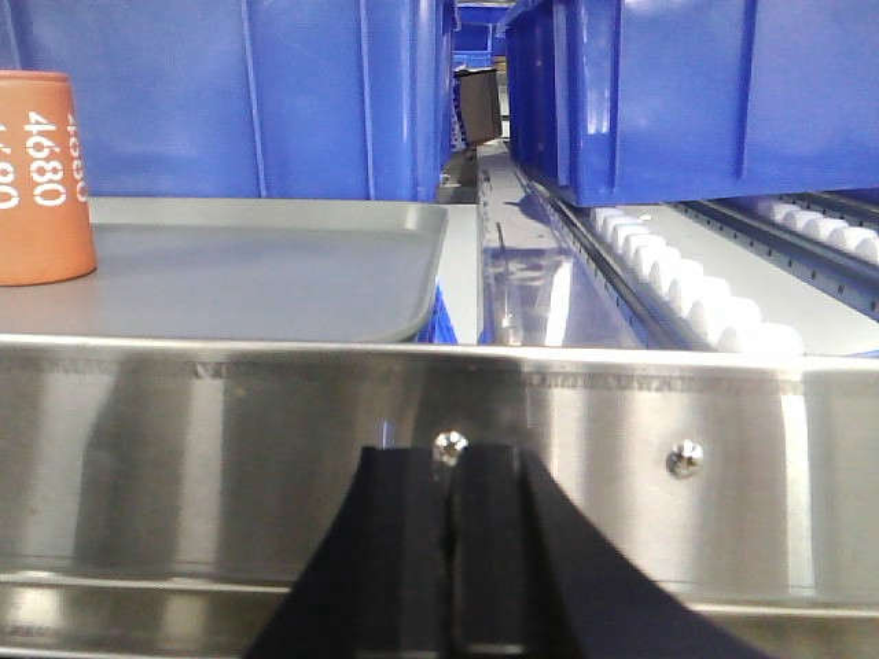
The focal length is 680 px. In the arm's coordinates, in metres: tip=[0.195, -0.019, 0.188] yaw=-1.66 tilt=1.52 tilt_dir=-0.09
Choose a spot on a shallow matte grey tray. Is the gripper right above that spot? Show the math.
Shallow matte grey tray: at (275, 275)
Spot straight below the gripper: (439, 475)
Offset right in the image ≈ -0.074 m
Offset up in the image ≈ 0.193 m
Image right, in the arm's axes = (cos(yaw), sin(yaw)) = (cos(-1.66), sin(-1.66)) = (-0.089, -0.996)
Image up, in the arm's axes = (-sin(yaw), cos(yaw)) = (0.996, -0.089)
Move = offset right * image right + offset up * image up = -0.074 * (-0.089, -0.996) + 0.193 * (0.996, -0.089) = (0.199, 0.057) m
Target = tip + move = (0.195, -0.019) + (0.199, 0.057) = (0.394, 0.038) m
Distance to move = sqrt(0.199^2 + 0.057^2) = 0.207 m
Lined up (within 0.02 m)? 0.207 >= 0.02, so no
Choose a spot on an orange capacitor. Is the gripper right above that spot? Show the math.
Orange capacitor: at (41, 179)
Spot straight below the gripper: (439, 475)
Offset right in the image ≈ -0.154 m
Offset up in the image ≈ 0.169 m
Image right, in the arm's axes = (cos(yaw), sin(yaw)) = (cos(-1.66), sin(-1.66)) = (-0.089, -0.996)
Image up, in the arm's axes = (-sin(yaw), cos(yaw)) = (0.996, -0.089)
Move = offset right * image right + offset up * image up = -0.154 * (-0.089, -0.996) + 0.169 * (0.996, -0.089) = (0.182, 0.138) m
Target = tip + move = (0.195, -0.019) + (0.182, 0.138) = (0.377, 0.119) m
Distance to move = sqrt(0.182^2 + 0.138^2) = 0.228 m
Lined up (within 0.02 m)? 0.228 >= 0.02, so no
